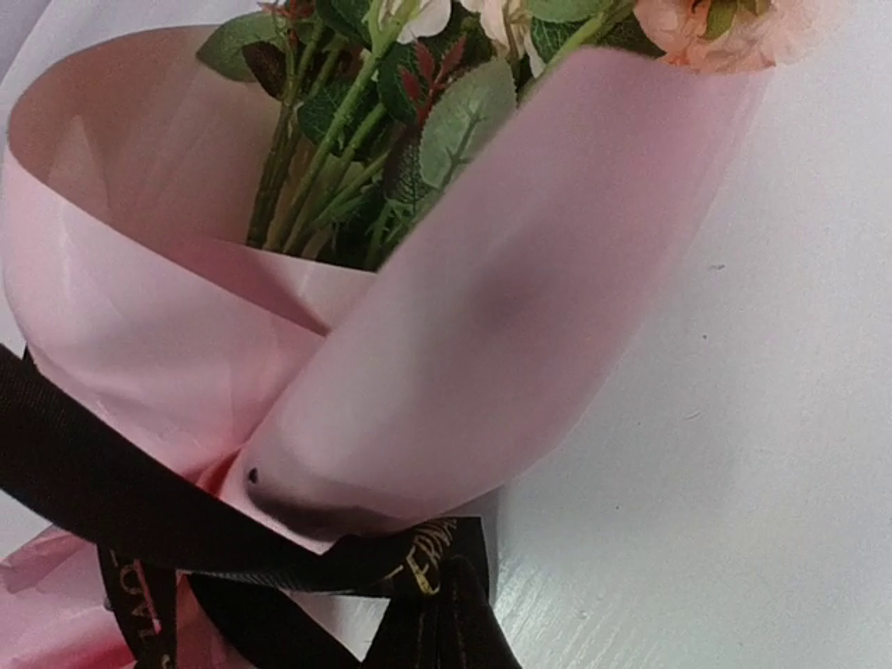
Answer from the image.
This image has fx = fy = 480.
- How far is the bouquet at (339, 251) laterally from where the fingertips are in mm? Roughly is fine.
- My estimate is 30 mm left.
- Forward gap along the approach axis between gripper tips and the bouquet at (339, 251) in mm? Roughly is fine.
- About 73 mm, forward only.
- From what the wrist cam shows, up or down to be dead-on the bouquet at (339, 251)?
- It's up.
